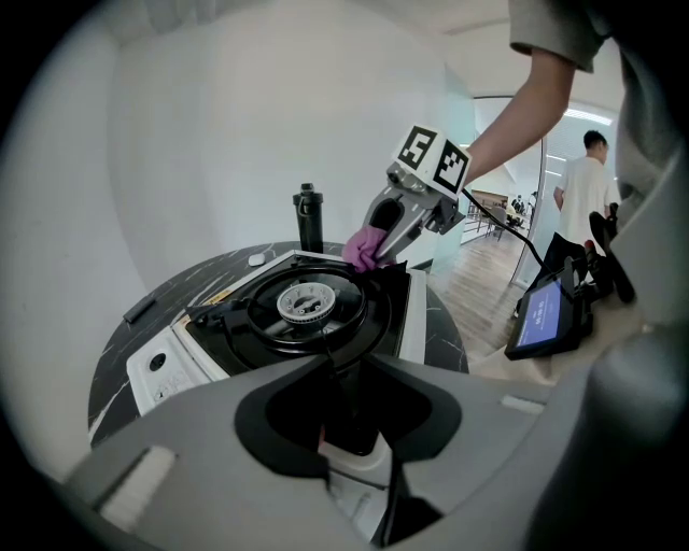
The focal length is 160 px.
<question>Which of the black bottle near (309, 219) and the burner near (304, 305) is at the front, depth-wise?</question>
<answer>burner</answer>
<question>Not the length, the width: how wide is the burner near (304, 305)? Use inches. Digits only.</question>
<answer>2.7</answer>
